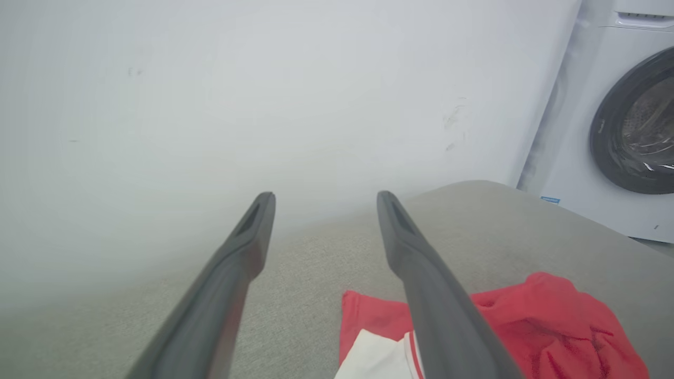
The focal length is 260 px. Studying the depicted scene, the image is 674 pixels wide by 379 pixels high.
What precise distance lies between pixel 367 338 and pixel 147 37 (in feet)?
1.592

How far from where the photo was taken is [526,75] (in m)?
0.851

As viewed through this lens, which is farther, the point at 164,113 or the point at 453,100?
the point at 453,100

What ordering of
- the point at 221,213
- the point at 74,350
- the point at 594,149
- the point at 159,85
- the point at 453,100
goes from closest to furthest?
the point at 74,350 → the point at 159,85 → the point at 221,213 → the point at 453,100 → the point at 594,149

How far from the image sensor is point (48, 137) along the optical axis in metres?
0.351

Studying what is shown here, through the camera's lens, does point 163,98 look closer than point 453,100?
Yes

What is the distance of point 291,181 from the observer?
22.58 inches

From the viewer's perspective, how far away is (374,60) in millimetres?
557

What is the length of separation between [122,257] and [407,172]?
2.253ft

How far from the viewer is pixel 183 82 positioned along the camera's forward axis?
0.409 metres

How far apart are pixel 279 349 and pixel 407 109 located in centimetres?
58.6

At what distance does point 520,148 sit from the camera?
102.6cm

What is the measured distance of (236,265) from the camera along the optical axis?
0.236ft

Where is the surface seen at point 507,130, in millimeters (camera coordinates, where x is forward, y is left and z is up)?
(928, -630, 188)

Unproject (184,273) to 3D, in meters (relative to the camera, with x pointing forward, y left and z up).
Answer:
(0.360, 0.214, -0.130)

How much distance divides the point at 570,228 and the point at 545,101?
78.0 centimetres

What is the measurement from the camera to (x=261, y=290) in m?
0.316

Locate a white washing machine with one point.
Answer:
(626, 121)
